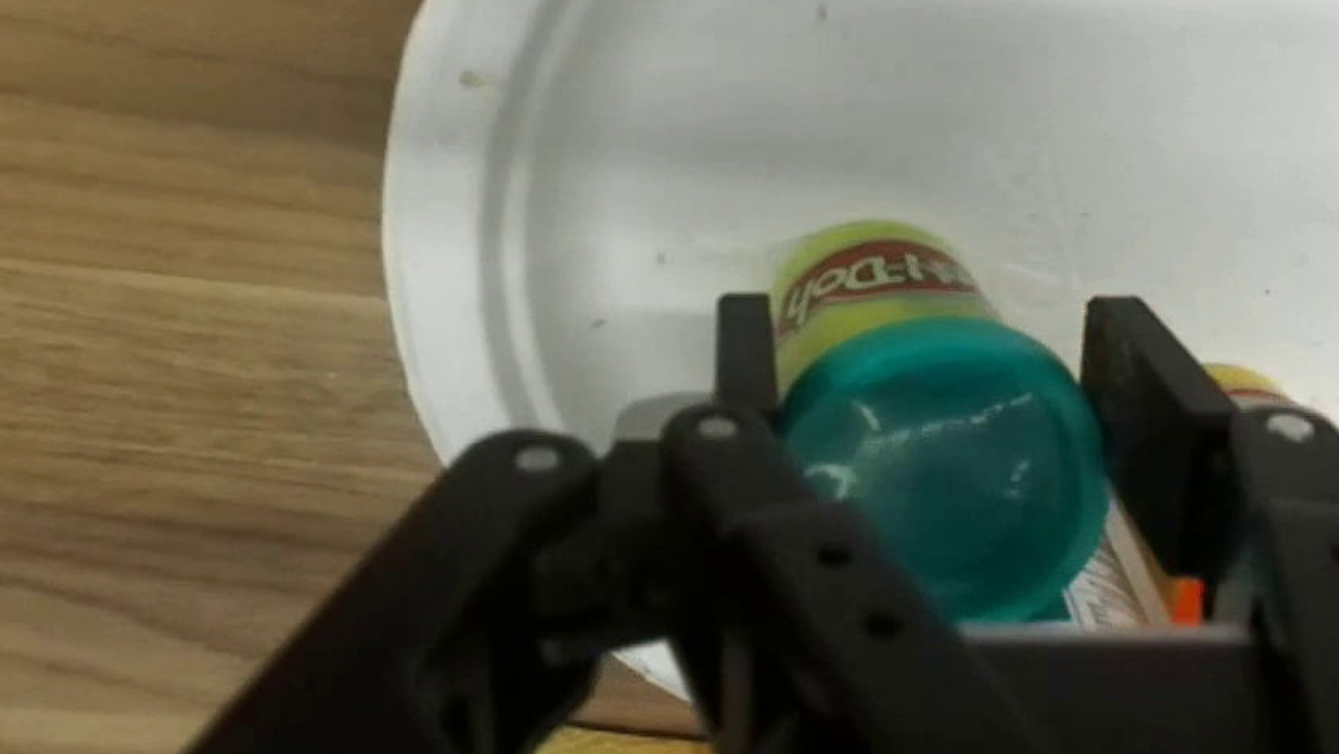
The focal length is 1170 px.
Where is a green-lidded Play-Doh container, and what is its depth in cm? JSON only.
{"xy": [949, 458], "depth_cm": 15.7}
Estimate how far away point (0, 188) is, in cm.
19.6
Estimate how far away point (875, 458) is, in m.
0.16
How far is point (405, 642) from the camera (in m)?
0.09
